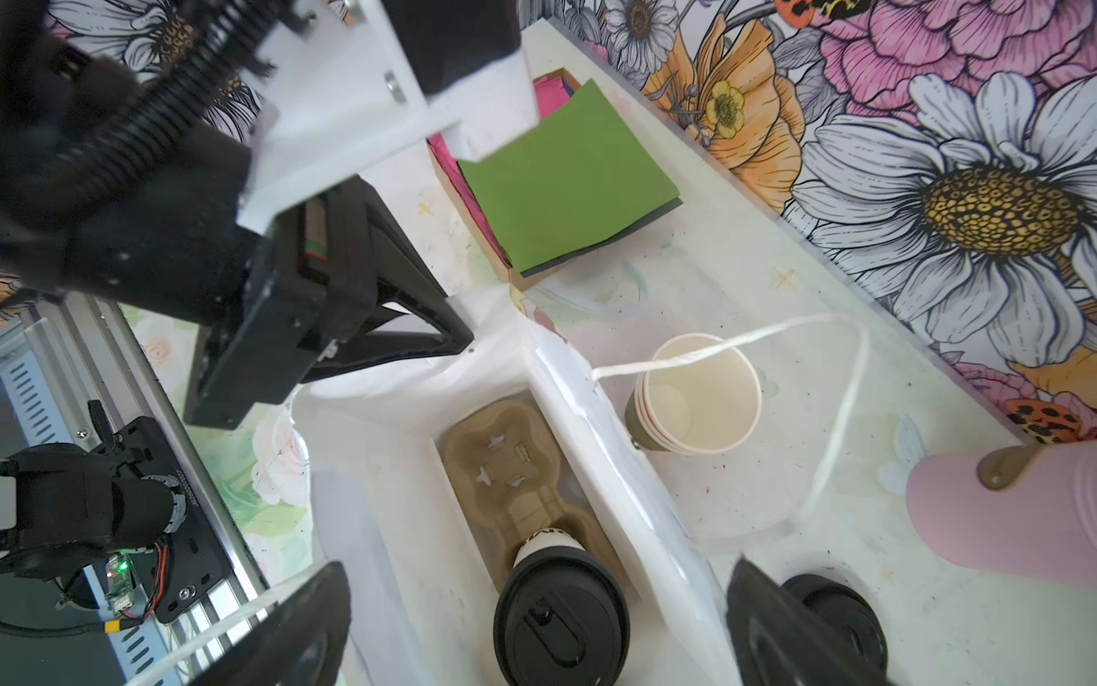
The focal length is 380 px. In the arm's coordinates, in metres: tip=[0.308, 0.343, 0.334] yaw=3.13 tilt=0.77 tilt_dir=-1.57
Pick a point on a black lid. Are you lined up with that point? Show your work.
Black lid: at (836, 603)
Where the gripper would land, going straight down: (537, 513)
Gap right in the image ≈ 0.270 m
Gap up in the image ≈ -0.074 m
Image right, in the arm's axes = (cos(yaw), sin(yaw)) = (cos(3.13), sin(3.13)) = (-1.000, 0.012)
Image up, in the arm's axes = (-sin(yaw), cos(yaw)) = (-0.012, -1.000)
Move = gap right · image right + gap up · image up = 0.270 · (-1.000, 0.012) + (-0.074) · (-0.012, -1.000) = (-0.269, 0.077) m
Goal = tip + move = (0.308, 0.343) + (-0.269, 0.077) = (0.039, 0.420) m
Distance to move = √((-0.269)² + 0.077²) = 0.280 m
Lined up (within 0.02 m)? 0.280 ≥ 0.02, so no
